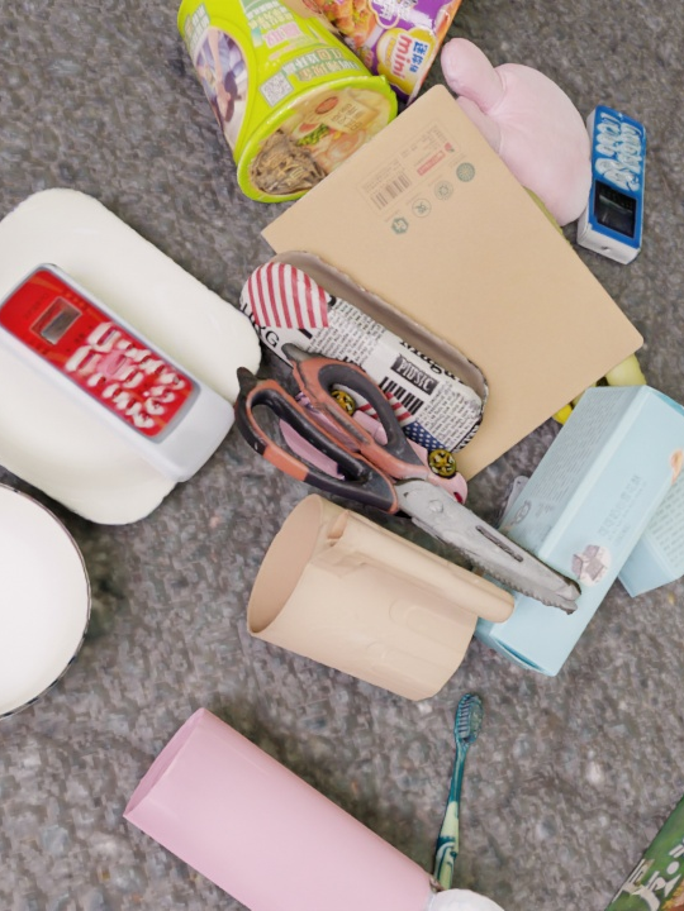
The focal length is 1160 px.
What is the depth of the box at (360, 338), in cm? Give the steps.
Edge pixels: (250, 275), (481, 423)
Actual size ≈ 16.3 cm
Size in pixels = sqrt((481 - 250)^2 + (423 - 275)^2) = 274 px
Distance from the camera = focal length * actual size / size in pixels = 1160 * 16.3 / 274 = 69.0 cm
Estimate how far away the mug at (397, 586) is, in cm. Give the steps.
Edge pixels: (265, 553), (465, 655)
Actual size ≈ 12.1 cm
Size in pixels = sqrt((465 - 265)^2 + (655 - 553)^2) = 225 px
Distance from the camera = focal length * actual size / size in pixels = 1160 * 12.1 / 225 = 62.4 cm
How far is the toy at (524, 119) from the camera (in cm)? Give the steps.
Edge pixels: (447, 41), (585, 211)
Actual size ≈ 15.3 cm
Size in pixels = sqrt((585 - 447)^2 + (211 - 41)^2) = 219 px
Distance from the camera = focal length * actual size / size in pixels = 1160 * 15.3 / 219 = 81.0 cm
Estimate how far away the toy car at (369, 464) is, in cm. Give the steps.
Edge pixels: (256, 433), (483, 524)
Actual size ≈ 14.6 cm
Size in pixels = sqrt((483 - 256)^2 + (524 - 433)^2) = 245 px
Distance from the camera = focal length * actual size / size in pixels = 1160 * 14.6 / 245 = 69.1 cm
